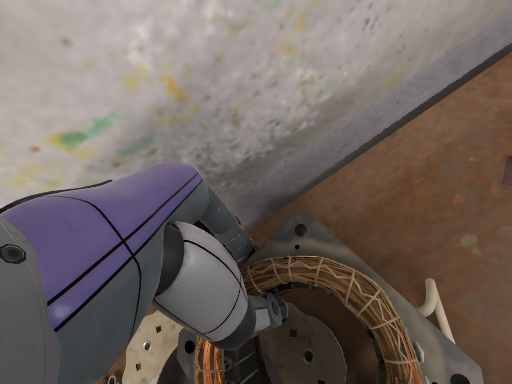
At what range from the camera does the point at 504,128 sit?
22.4 cm

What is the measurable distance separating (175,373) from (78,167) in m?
0.190

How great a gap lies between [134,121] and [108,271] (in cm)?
14.7

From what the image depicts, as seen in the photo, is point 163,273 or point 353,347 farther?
point 353,347

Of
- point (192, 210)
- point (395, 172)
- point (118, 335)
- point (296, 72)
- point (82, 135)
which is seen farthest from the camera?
point (395, 172)

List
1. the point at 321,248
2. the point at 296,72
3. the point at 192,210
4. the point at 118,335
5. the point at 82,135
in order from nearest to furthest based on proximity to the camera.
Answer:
the point at 118,335
the point at 192,210
the point at 321,248
the point at 82,135
the point at 296,72

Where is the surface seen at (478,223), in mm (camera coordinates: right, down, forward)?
(165, 23, 208)

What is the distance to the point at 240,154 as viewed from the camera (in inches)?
9.95

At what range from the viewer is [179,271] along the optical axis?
3.36 inches

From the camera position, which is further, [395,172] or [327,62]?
[395,172]

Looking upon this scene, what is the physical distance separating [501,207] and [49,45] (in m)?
0.299

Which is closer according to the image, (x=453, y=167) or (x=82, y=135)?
(x=82, y=135)

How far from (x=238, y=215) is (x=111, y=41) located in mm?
221

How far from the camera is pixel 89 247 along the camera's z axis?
61mm

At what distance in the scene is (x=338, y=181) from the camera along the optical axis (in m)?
0.267

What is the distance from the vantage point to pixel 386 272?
0.222 m

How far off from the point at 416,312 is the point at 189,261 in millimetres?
107

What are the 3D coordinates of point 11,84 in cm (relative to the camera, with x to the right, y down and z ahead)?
(-12.2, -5.4, 14.1)

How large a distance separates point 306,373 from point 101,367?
16.5 centimetres

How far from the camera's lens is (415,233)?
22.4 cm

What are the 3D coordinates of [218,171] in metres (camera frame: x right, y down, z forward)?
(-0.034, -0.019, 0.257)

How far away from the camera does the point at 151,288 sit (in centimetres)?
7.4

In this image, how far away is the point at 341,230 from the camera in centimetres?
24.9
